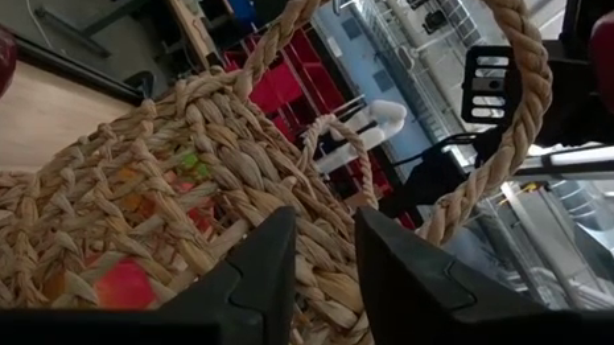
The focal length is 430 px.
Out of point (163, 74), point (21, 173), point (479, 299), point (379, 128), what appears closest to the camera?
point (479, 299)

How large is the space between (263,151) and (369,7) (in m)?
4.359

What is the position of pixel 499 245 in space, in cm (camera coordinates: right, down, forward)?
(176.4, 66.2, 400.6)

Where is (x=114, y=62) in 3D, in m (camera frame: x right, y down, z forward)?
(-1.185, -0.674, 2.548)

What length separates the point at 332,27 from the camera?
4212mm

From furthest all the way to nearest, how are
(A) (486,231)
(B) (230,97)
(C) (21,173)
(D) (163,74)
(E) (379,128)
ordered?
(A) (486,231) > (D) (163,74) > (E) (379,128) > (C) (21,173) > (B) (230,97)

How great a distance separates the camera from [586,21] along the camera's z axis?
31.2 centimetres

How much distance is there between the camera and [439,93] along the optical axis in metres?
4.085

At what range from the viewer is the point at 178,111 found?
7.34 inches

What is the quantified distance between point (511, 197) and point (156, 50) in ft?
10.993

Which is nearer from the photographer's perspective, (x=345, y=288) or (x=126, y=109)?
(x=345, y=288)

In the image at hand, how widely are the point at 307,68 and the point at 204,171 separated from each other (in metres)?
3.282

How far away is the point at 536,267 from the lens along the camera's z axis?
3896 millimetres

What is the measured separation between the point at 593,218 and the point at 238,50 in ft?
10.006

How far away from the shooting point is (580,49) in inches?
12.22

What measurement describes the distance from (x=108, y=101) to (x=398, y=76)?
3.849 metres

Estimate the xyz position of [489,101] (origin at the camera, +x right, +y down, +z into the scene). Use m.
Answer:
(0.138, -0.054, 0.326)

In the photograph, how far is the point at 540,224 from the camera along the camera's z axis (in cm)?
382.8

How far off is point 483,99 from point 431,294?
0.968ft

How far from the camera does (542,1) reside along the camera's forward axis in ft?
9.241

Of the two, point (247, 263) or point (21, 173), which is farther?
point (21, 173)

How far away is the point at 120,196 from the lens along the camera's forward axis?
16.2 centimetres

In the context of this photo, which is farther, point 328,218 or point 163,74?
point 163,74
